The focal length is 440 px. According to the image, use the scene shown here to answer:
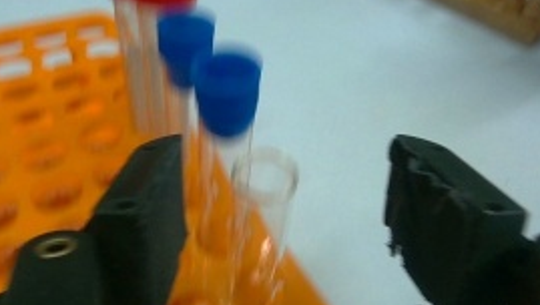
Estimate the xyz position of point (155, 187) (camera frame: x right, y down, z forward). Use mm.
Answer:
(-20, 6, 77)

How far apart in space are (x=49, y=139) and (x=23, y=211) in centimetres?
3.7

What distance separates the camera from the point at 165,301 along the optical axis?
0.081 meters

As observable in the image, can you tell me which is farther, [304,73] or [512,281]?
[304,73]

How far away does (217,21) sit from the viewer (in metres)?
0.358

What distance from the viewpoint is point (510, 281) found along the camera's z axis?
7.5 centimetres

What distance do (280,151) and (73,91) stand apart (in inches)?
4.56

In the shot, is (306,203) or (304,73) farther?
(304,73)

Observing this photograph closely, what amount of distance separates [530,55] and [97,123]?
1.148ft

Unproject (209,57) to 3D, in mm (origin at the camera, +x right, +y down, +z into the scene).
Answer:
(-15, -23, 104)

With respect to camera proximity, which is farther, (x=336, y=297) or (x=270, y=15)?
(x=270, y=15)

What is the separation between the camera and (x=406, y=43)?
0.361 meters

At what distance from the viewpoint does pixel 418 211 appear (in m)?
0.088

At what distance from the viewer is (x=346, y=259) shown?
0.205 metres

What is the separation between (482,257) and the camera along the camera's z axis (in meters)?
0.073

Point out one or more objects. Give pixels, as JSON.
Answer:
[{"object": "uncapped clear tube", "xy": [257, 233]}]

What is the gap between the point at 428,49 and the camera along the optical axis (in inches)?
14.15

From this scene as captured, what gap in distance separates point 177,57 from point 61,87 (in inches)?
4.51
